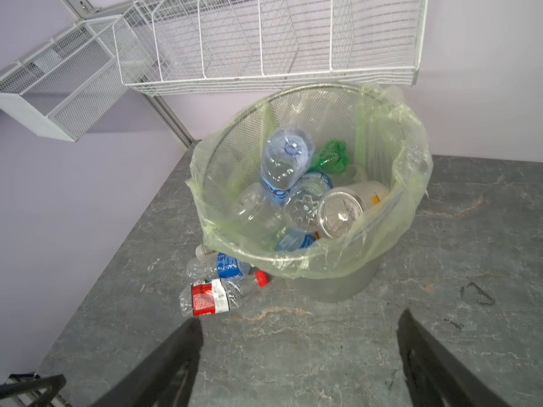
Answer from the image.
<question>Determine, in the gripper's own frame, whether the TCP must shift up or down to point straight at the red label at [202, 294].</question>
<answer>Down.</answer>
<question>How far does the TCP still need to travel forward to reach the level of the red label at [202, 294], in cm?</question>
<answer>26.7 cm.</answer>
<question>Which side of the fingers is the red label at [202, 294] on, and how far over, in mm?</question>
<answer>185 mm to the left.</answer>
